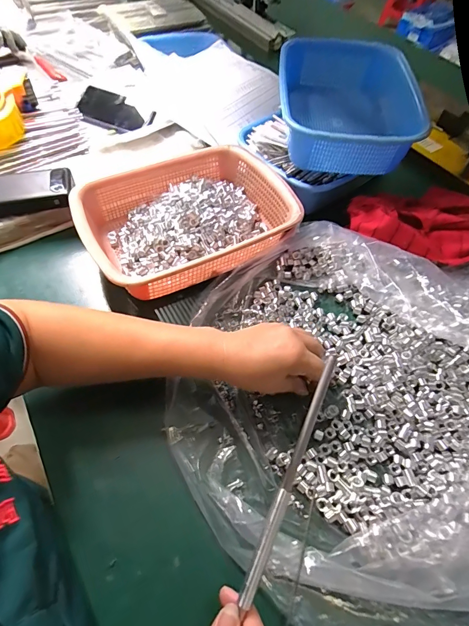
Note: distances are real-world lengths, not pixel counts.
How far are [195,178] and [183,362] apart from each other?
348 mm

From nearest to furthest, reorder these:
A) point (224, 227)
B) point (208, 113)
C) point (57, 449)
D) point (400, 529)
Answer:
point (400, 529) → point (57, 449) → point (224, 227) → point (208, 113)

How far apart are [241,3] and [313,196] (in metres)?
0.871

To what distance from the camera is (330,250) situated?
51.6cm

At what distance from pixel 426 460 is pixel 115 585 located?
32.9 cm

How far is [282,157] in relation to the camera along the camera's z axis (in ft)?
1.843

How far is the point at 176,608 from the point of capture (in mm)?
304

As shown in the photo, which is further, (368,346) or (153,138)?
(153,138)

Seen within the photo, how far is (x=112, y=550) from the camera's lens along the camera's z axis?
1.061 ft

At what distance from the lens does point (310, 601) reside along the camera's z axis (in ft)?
0.997

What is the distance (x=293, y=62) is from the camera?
61.2 cm

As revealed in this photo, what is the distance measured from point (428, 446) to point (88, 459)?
36.8 centimetres

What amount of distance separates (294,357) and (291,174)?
318mm

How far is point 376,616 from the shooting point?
0.297 metres

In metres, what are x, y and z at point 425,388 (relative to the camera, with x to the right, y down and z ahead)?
(0.229, 0.091, 0.416)

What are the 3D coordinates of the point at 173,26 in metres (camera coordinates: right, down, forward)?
(-0.153, -0.719, 0.868)

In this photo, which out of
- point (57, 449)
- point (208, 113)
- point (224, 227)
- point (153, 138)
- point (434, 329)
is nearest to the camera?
point (57, 449)

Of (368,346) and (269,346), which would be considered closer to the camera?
(269,346)

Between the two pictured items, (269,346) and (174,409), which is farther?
(174,409)

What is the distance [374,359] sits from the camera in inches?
17.17

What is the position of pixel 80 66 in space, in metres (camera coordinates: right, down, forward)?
(-0.359, -0.575, 0.808)

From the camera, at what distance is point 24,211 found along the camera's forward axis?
50.0 cm

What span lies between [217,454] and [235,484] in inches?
1.36
